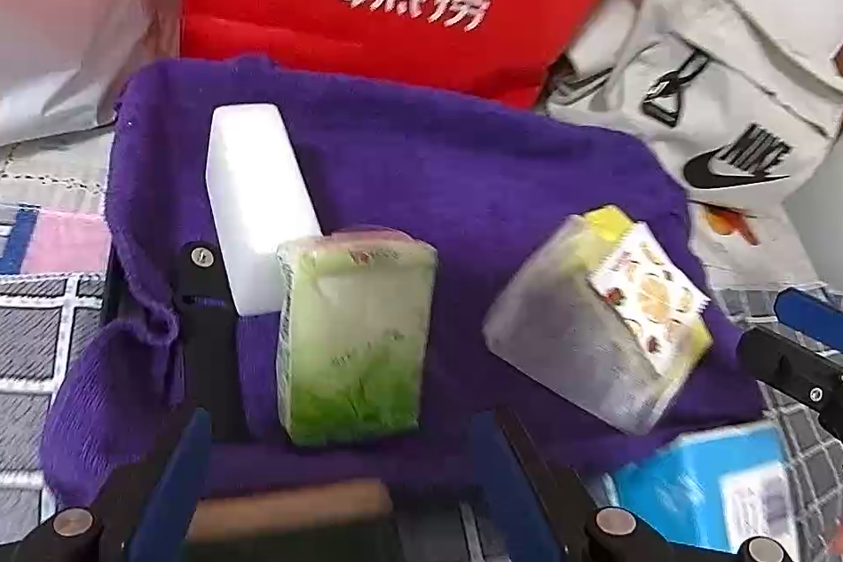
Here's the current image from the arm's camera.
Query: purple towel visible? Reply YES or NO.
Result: YES
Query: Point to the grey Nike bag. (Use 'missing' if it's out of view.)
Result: (708, 95)
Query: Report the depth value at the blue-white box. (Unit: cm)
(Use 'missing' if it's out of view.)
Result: 18.2
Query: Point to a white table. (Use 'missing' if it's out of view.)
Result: missing
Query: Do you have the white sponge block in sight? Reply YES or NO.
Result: YES
